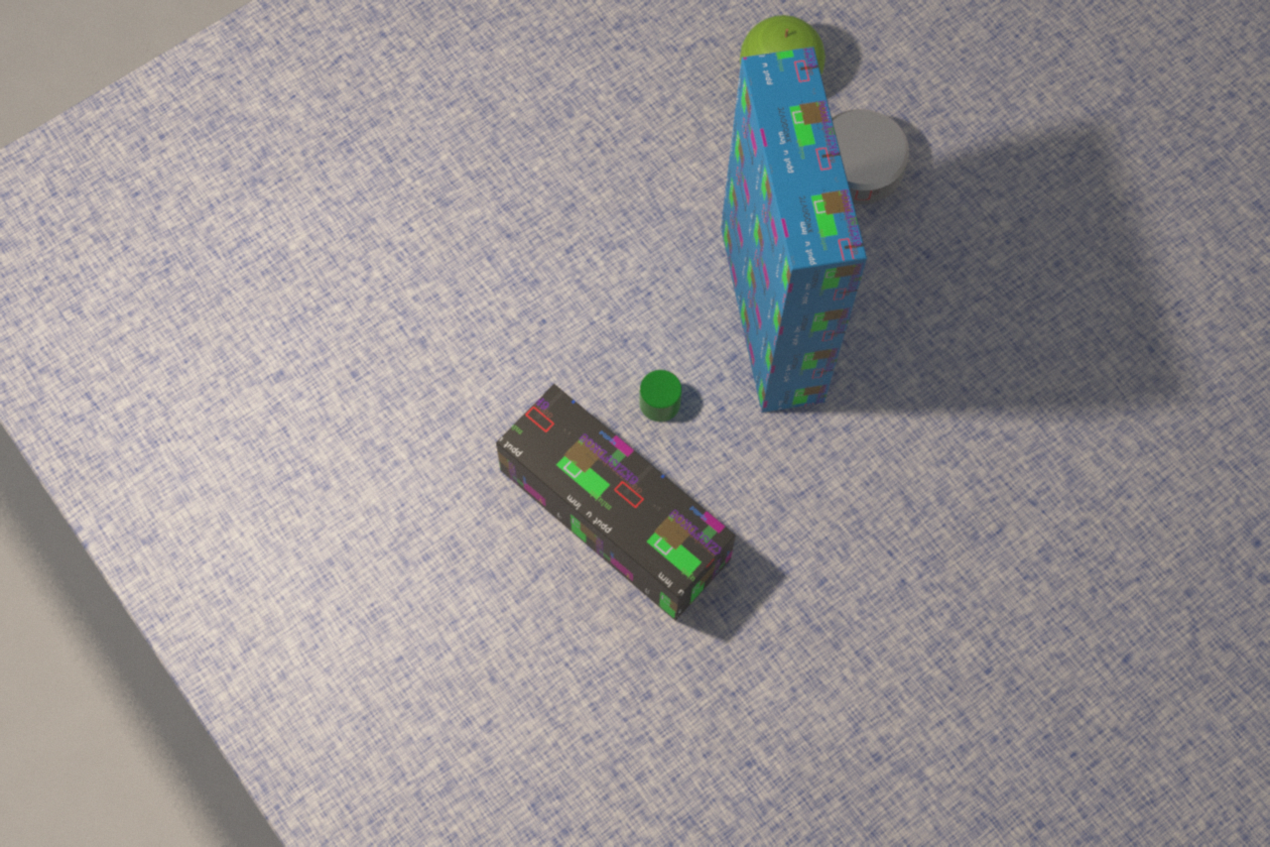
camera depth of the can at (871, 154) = 164 cm
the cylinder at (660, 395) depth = 155 cm
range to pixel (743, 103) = 141 cm
